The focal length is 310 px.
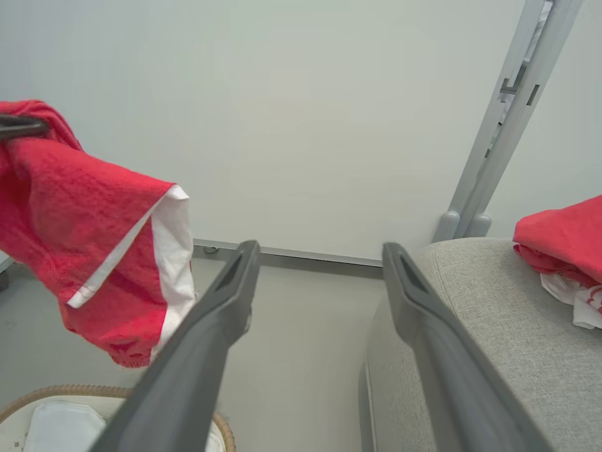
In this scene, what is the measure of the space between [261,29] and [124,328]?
48.0cm

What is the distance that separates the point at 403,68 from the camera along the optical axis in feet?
1.672

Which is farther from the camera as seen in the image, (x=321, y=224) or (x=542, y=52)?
(x=321, y=224)

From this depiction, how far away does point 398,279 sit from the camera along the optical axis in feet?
0.290

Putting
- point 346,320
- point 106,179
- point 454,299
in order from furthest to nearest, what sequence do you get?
point 346,320
point 454,299
point 106,179

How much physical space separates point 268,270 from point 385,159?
40.0 cm

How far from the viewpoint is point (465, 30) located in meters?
0.471

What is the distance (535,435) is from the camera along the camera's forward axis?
0.050m

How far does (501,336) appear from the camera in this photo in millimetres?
262

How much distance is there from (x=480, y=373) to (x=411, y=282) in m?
0.031

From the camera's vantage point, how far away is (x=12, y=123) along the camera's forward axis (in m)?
0.179

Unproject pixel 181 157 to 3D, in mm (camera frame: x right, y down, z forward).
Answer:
(-246, -141, 638)

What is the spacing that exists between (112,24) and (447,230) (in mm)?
740

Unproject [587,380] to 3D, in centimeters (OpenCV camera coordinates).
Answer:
(21.5, 11.6, 21.6)

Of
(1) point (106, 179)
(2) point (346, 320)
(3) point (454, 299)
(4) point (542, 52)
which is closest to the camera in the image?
(1) point (106, 179)

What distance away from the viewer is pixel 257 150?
614mm

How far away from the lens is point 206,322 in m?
0.078

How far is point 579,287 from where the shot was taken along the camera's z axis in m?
0.274

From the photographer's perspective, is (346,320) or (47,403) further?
(346,320)

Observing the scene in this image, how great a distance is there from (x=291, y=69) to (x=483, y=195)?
0.454 m

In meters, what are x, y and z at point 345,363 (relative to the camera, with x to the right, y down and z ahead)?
(0.086, 0.266, 0.594)

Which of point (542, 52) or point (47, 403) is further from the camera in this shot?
point (542, 52)

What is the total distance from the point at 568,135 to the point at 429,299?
0.674m
